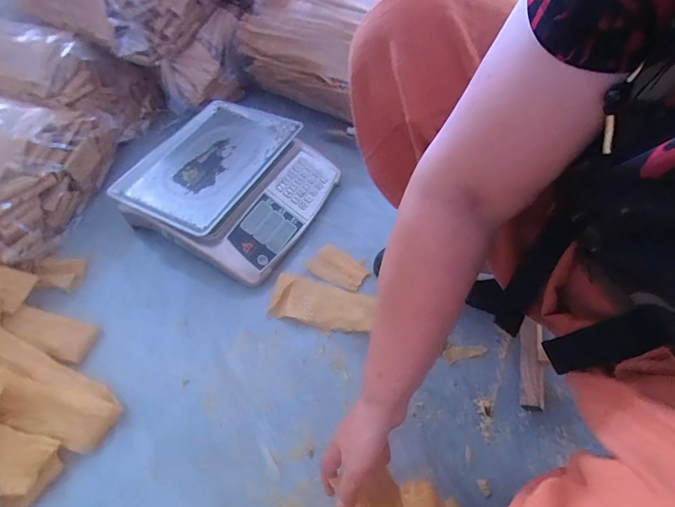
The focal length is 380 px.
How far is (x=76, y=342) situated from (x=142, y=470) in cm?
25.7

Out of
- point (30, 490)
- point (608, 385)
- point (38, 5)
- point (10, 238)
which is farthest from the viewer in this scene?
point (38, 5)

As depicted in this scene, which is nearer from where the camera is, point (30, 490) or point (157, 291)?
point (30, 490)

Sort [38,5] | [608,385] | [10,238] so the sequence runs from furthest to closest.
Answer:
[38,5], [10,238], [608,385]

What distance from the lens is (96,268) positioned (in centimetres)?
75.4

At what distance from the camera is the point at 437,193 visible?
28.8 cm

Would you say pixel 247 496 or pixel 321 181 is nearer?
pixel 247 496

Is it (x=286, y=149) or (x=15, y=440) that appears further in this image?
(x=286, y=149)

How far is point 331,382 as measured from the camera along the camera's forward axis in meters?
0.597

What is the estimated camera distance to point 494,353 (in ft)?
2.037

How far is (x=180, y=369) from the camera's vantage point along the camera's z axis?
627 millimetres

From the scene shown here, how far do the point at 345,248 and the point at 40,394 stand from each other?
546 millimetres

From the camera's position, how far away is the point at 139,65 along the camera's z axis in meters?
0.882

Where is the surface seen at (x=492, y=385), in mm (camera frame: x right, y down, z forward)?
(243, 207, 593)

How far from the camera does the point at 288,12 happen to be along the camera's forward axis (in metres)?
0.834

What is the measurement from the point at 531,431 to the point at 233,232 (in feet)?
1.906

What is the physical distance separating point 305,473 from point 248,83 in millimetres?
889

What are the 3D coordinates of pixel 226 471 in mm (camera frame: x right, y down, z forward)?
(-159, 312, 542)

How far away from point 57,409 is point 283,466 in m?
0.349

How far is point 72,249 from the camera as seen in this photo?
77.9 centimetres

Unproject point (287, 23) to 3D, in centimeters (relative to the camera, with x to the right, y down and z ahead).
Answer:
(-11.2, -51.4, 84.5)

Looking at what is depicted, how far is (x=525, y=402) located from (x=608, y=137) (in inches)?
18.45

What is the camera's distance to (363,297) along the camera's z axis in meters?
0.678
